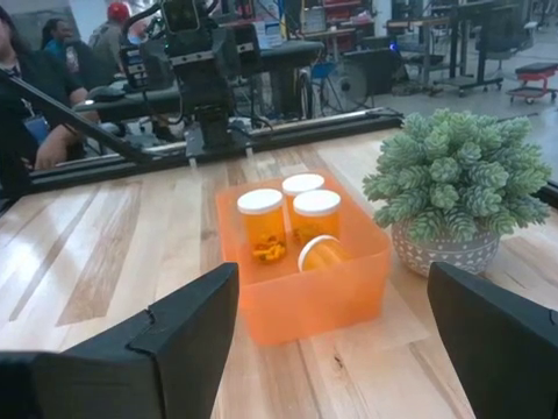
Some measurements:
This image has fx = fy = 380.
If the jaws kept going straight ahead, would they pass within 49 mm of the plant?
No
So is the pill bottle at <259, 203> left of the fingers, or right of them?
Left
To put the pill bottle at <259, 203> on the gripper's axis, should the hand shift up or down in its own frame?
Down
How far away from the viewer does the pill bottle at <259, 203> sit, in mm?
371 mm
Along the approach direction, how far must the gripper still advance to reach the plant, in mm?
185 mm
